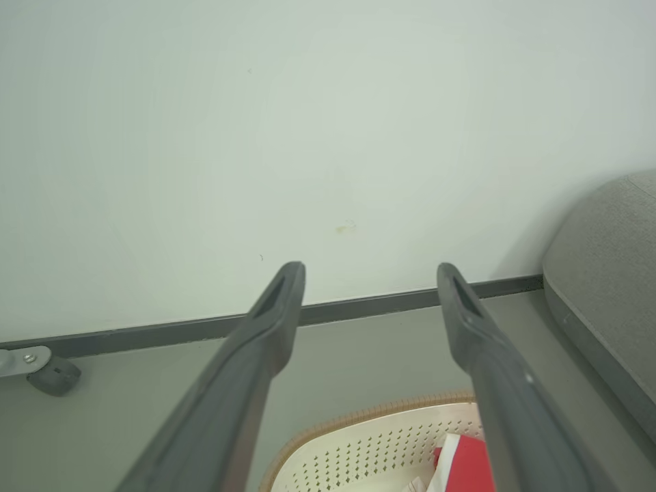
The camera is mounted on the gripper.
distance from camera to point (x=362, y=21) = 0.34 m
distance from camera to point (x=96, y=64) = 0.34 m
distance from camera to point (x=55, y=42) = 0.32 m
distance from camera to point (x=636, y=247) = 0.39 m
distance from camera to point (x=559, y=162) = 0.48 m
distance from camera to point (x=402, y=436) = 0.37 m
